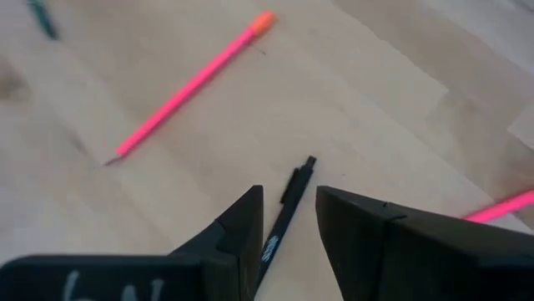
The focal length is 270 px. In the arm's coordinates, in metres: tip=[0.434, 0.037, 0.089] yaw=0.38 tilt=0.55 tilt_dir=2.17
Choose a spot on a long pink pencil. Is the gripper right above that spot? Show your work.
Long pink pencil: at (188, 88)
Spot straight below the gripper: (297, 198)
Gap right in the image ≈ -0.090 m
Gap up in the image ≈ 0.092 m
Image right, in the arm's axes = (cos(yaw), sin(yaw)) = (cos(0.38), sin(0.38)) = (0.929, 0.371)
Image up, in the arm's axes = (-sin(yaw), cos(yaw)) = (-0.371, 0.929)
Move = gap right × image right + gap up × image up = -0.090 × (0.929, 0.371) + 0.092 × (-0.371, 0.929) = (-0.118, 0.052) m
Goal = tip + move = (0.434, 0.037) + (-0.118, 0.052) = (0.316, 0.089) m
Distance to move = √((-0.118)² + 0.052²) = 0.129 m
Lined up (within 0.02 m)? 0.129 ≥ 0.02, so no
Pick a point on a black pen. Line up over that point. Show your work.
Black pen: at (287, 208)
Spot straight below the gripper: (297, 198)
Gap right in the image ≈ -0.007 m
Gap up in the image ≈ -0.008 m
Image right, in the arm's axes = (cos(yaw), sin(yaw)) = (cos(0.38), sin(0.38)) = (0.929, 0.371)
Image up, in the arm's axes = (-sin(yaw), cos(yaw)) = (-0.371, 0.929)
Move = gap right × image right + gap up × image up = -0.007 × (0.929, 0.371) + (-0.008) × (-0.371, 0.929) = (-0.004, -0.010) m
Goal = tip + move = (0.434, 0.037) + (-0.004, -0.010) = (0.430, 0.027) m
Distance to move = √((-0.004)² + (-0.010)²) = 0.011 m
Lined up before the move (within 0.02 m)? 0.011 < 0.02, so yes
